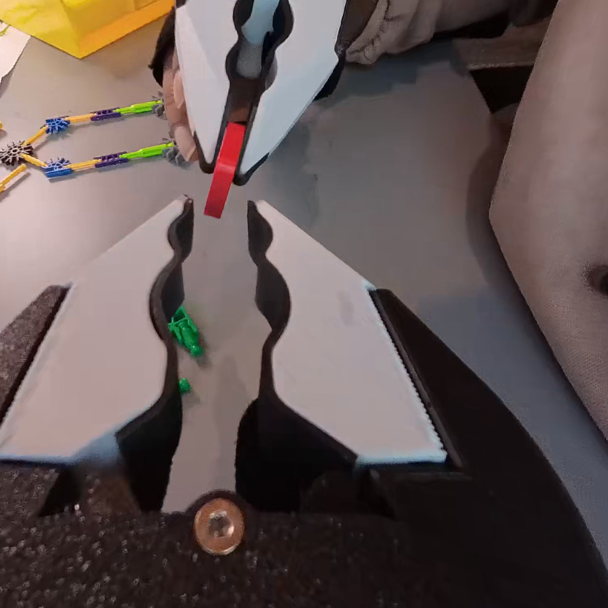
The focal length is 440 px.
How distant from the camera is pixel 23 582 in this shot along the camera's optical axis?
0.153 feet

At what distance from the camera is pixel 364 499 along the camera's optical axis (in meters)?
0.071

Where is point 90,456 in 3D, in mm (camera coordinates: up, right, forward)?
(-22, -32, 62)

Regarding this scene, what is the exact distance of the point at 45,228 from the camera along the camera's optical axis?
9.29 inches

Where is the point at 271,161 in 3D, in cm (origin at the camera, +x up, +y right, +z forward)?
(9.6, -2.3, 28.0)

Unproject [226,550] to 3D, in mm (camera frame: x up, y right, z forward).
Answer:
(-28, -10, 55)

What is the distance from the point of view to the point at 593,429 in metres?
0.207

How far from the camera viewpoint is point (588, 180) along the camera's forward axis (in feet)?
0.662

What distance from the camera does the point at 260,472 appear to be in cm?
18.4

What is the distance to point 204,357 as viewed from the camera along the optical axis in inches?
8.10

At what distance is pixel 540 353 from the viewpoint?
0.223m

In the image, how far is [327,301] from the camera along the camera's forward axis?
96 mm
